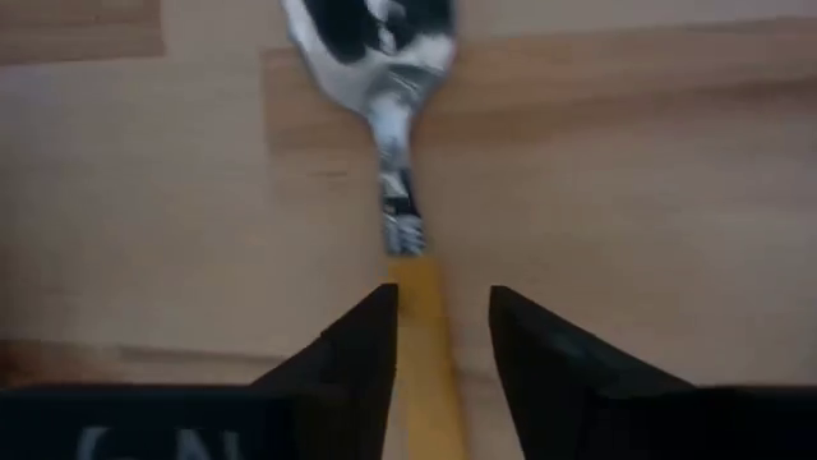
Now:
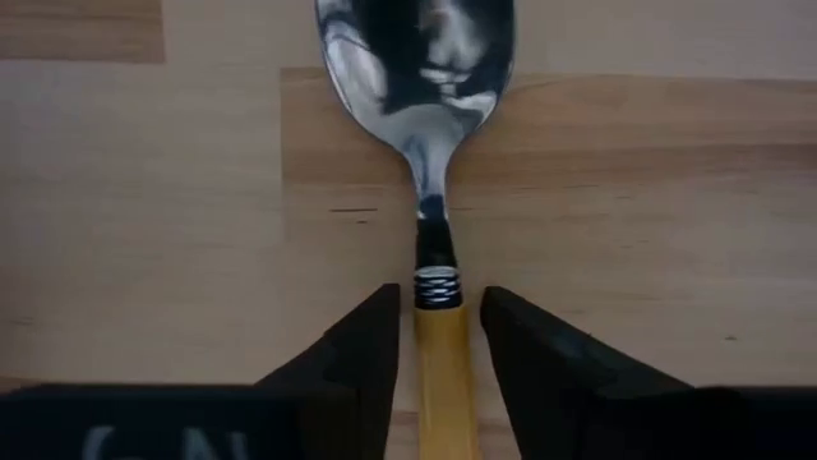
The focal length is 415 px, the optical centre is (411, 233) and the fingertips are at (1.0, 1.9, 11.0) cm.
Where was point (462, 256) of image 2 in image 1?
[429, 209]
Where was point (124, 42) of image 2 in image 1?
[127, 40]
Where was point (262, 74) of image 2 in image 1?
[244, 57]
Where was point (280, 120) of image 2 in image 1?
[262, 99]
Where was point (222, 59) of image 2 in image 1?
[211, 47]
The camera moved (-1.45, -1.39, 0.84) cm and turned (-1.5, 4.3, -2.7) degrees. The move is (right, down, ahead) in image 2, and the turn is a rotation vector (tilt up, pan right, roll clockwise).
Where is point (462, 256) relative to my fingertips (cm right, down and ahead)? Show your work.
In image 1: (429, 209)
Lens distortion: small
Without the rotation = (429, 209) rotated by (1.5, -4.3, 2.7) degrees = (399, 198)
Shift in x = 399 - 462 = -63 px
Pixels from centre = 399 - 411 = -12 px
Depth = (focal length · move right - pixels from centre · move ahead) / shift = (415 · (-1.45) - (-12) · 0.84) / (-63) = (-601.75 - (-10.08)) / (-63) = -591.67 / (-63) = 9.4 cm
Right of the camera = (x - centre x) · depth / focal length = (462 - 411) · 9.4 / 415 = 1.2 cm
Down from the camera = (y - centre y) · depth / focal length = (256 - 233) · 9.4 / 415 = 0.5 cm
From the fingertips = (right, down, depth) - fingertips = (1.2, 0.5, 9.4) - (1.0, 1.9, 11.0) = (0.2, -1.4, -1.6) cm
Between the fingers? no
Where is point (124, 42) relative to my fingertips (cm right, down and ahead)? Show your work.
In image 1: (127, 40)
Lens distortion: small
Without the rotation = (127, 40) rotated by (1.5, -4.3, 2.7) degrees = (85, 0)
Shift in y = 0 - 42 = -42 px
Pixels from centre = 0 - 233 = -233 px
Depth = (focal length · move down - pixels from centre · move ahead) / shift = (415 · (-1.39) - (-233) · 0.84) / (-42) = (-576.85 - (-195.72)) / (-42) = -381.13 / (-42) = 9.1 cm
Right of the camera = (x - centre x) · depth / focal length = (124 - 411) · 9.1 / 415 = -6.3 cm
Down from the camera = (y - centre y) · depth / focal length = (42 - 233) · 9.1 / 415 = -4.2 cm
From the fingertips = (right, down, depth) - fingertips = (-6.3, -4.2, 9.1) - (1.0, 1.9, 11.0) = (-7.3, -6.1, -1.9) cm
Between the fingers? no
